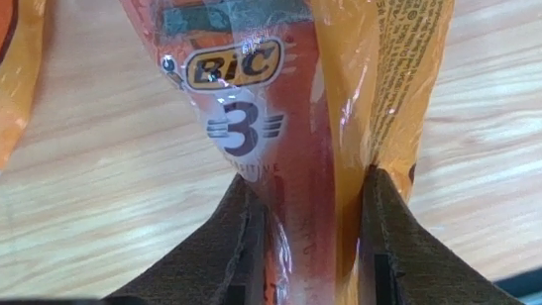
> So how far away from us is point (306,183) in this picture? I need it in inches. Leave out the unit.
5.1
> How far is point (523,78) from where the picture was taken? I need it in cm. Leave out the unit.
21.7
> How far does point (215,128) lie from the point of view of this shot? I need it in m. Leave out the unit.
0.123
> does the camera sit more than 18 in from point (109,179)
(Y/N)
N
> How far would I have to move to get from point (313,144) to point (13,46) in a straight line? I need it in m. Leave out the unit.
0.102
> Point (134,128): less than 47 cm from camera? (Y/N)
Y
